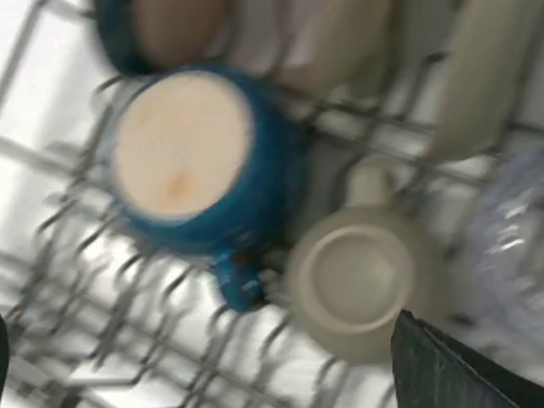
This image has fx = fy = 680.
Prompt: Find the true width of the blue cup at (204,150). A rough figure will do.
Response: about 8 centimeters

